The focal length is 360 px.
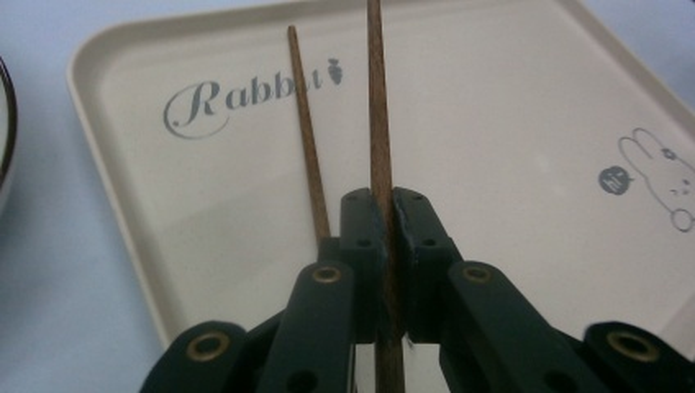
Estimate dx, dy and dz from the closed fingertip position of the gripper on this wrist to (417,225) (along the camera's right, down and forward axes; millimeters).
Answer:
(7, -1, -30)

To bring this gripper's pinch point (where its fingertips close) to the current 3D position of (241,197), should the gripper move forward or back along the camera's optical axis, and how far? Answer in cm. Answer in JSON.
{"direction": "forward", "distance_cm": 4.3}

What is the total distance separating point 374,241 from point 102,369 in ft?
0.35

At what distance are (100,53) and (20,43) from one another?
3.6 centimetres

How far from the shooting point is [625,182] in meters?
0.23

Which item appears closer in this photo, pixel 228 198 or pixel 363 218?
pixel 363 218

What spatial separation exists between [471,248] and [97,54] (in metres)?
0.20

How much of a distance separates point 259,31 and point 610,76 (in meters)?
0.27

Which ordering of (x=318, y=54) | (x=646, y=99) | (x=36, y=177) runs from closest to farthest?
(x=36, y=177)
(x=318, y=54)
(x=646, y=99)

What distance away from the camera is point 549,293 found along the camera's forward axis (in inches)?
6.97

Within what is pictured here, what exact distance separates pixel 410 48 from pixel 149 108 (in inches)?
6.27

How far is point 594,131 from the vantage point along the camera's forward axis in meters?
0.24

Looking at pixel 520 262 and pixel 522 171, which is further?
pixel 522 171

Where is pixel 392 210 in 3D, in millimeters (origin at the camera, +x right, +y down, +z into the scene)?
(13, 4, 100)

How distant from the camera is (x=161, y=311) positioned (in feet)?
0.40

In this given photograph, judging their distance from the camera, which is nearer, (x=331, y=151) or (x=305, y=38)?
(x=331, y=151)

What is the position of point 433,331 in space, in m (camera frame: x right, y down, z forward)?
(0.019, 0.030, 0.078)

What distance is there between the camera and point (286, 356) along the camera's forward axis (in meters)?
0.05

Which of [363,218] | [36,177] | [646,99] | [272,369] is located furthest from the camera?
[646,99]

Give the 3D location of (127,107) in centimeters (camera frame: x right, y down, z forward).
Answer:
(-10.1, -4.1, 16.1)

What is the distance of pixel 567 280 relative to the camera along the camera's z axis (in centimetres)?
18.4

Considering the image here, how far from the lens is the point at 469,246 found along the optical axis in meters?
0.18

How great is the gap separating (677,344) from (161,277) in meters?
0.25

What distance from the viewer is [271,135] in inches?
6.88

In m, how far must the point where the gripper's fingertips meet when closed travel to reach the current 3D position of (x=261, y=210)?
0.06

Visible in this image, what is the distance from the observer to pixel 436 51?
0.24 m

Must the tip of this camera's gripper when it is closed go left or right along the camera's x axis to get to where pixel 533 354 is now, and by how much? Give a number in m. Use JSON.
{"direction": "right", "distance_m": 0.017}
